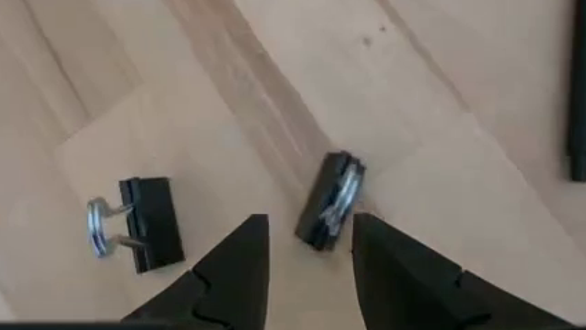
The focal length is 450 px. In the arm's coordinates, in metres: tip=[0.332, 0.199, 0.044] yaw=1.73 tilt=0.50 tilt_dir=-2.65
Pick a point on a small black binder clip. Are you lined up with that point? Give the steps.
Small black binder clip: pixel (328, 203)
Where the gripper would land: (318, 223)
Offset right in the image ≈ 0.004 m
Offset up in the image ≈ 0.007 m
Image right, in the arm's axes = (cos(yaw), sin(yaw)) = (cos(1.73), sin(1.73)) = (-0.159, 0.987)
Image up, in the arm's axes = (-sin(yaw), cos(yaw)) = (-0.987, -0.159)
Move = offset right * image right + offset up * image up = 0.004 * (-0.159, 0.987) + 0.007 * (-0.987, -0.159) = (-0.008, 0.003) m
Goal = tip + move = (0.332, 0.199) + (-0.008, 0.003) = (0.324, 0.202) m
Length of the move = sqrt((-0.008)^2 + 0.003^2) = 0.009 m
Lined up (within 0.02 m)? 0.009 < 0.02, so yes
